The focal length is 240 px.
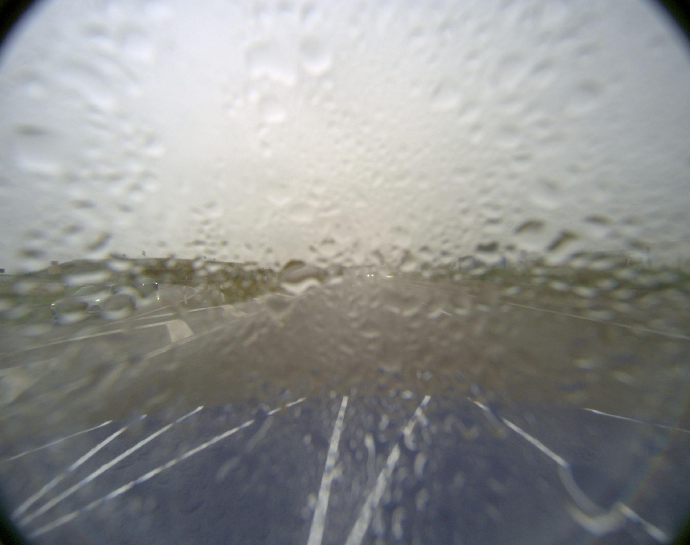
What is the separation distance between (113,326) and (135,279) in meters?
55.9

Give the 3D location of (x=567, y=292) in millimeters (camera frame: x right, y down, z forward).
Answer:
(8526, 655, 9318)

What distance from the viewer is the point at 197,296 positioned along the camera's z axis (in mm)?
20259

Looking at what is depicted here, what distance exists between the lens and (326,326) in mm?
7454

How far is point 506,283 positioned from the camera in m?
13.4

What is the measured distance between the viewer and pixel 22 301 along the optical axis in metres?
18.1

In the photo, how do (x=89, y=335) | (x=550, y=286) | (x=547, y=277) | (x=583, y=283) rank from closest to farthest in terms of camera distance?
(x=89, y=335), (x=583, y=283), (x=550, y=286), (x=547, y=277)

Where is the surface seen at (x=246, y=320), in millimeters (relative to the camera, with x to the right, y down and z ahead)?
(-3658, 1673, 8908)

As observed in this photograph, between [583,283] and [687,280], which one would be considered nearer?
[687,280]

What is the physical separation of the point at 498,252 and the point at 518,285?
23530 mm

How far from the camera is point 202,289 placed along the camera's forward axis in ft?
97.0

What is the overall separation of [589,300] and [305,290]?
20277mm

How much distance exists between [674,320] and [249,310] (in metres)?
13.9

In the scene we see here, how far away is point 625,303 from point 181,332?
13.4 meters

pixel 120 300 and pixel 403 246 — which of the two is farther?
pixel 120 300

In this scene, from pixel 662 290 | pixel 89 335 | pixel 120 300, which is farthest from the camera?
pixel 120 300

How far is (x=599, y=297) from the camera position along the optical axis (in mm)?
8056

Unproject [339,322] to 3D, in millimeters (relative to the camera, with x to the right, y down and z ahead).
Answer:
(-244, 1582, 8143)

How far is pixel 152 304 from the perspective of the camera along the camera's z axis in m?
17.0

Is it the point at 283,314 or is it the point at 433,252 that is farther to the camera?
the point at 283,314

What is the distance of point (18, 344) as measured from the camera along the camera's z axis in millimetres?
7161

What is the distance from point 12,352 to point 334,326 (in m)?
8.17

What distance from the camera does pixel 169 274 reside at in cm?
4936
